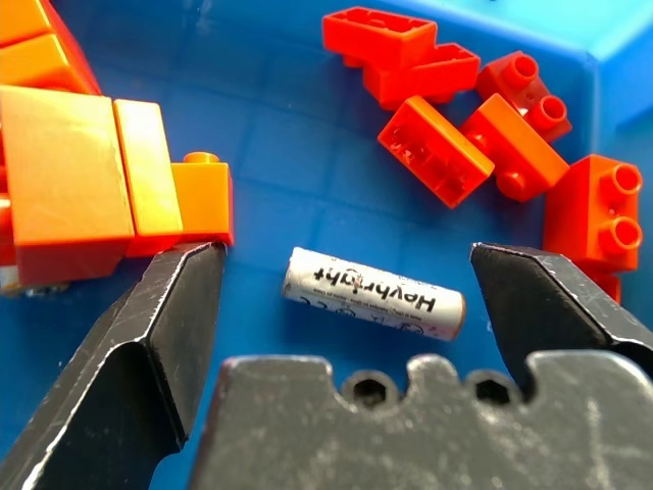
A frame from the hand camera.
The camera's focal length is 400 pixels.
Identify whichever of the spot at 16,124 and the spot at 432,221 lies farther from the camera.
[1] the spot at 16,124 [2] the spot at 432,221
2

For this image, determine the depth of the spot at 414,88.
[1] 56 mm [2] 269 mm [3] 123 mm
3

Say which is nearer to the lens: the spot at 307,347 or the spot at 100,320.
[1] the spot at 100,320 [2] the spot at 307,347
1

Tell me the distance between the camera and the spot at 443,157.
[1] 229 mm [2] 119 mm
2

Tell me how far it is between the spot at 414,88 and the spot at 443,157.
[1] 24 mm [2] 206 mm [3] 100 mm [4] 49 mm
1

Please report the distance between the lens and the spot at 221,290.
[1] 167 mm [2] 112 mm [3] 76 mm
2

